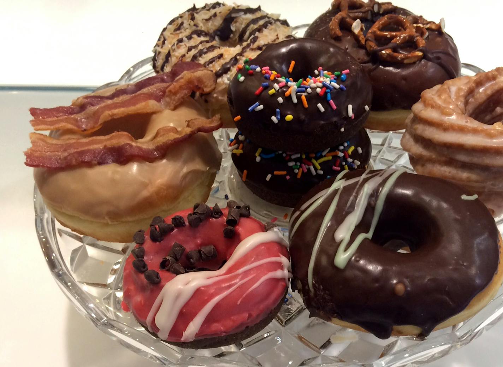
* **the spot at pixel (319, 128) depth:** 34.4 cm
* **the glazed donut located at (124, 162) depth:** 35.5 cm
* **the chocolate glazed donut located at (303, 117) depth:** 33.9 cm
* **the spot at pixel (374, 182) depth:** 33.4 cm
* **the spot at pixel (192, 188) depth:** 37.0 cm
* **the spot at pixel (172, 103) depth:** 38.5 cm
